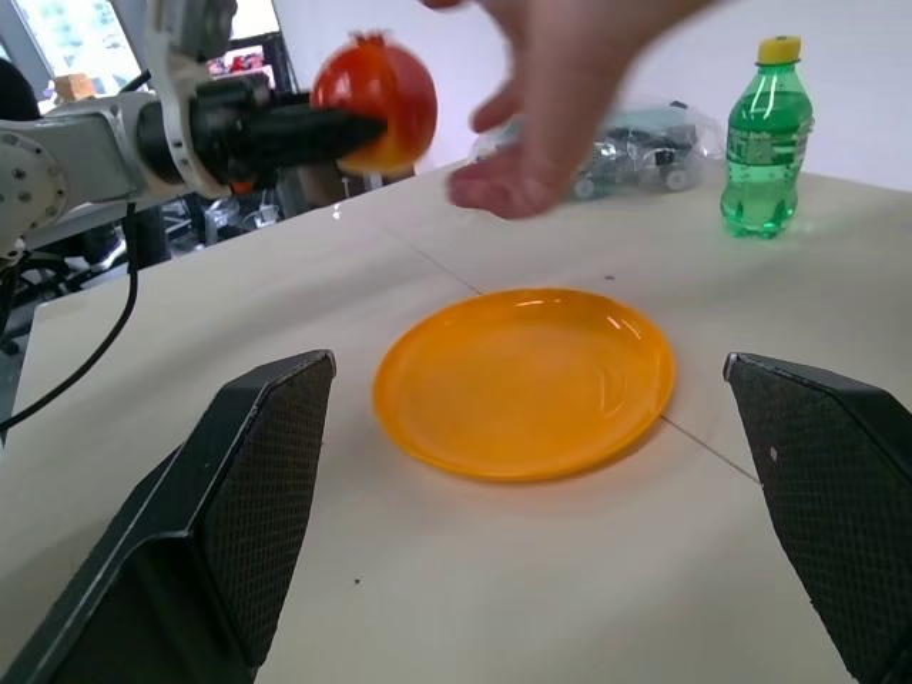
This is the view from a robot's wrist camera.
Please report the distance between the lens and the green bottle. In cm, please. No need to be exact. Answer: 48 cm
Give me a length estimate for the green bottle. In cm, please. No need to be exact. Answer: 17 cm
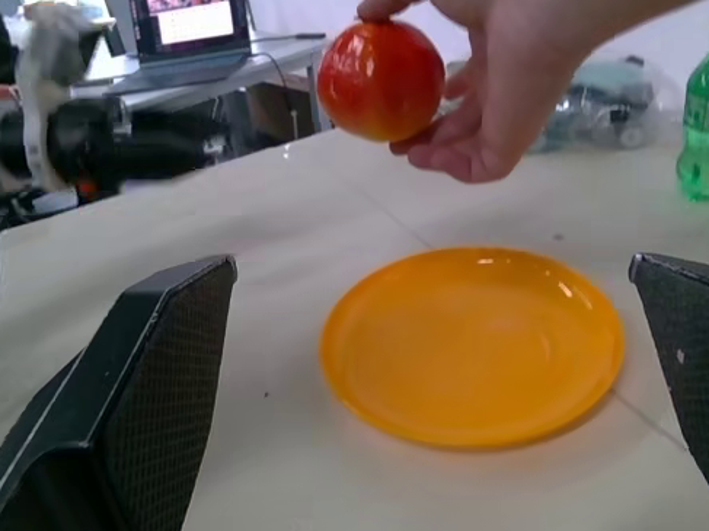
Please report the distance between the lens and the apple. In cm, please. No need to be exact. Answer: 26 cm
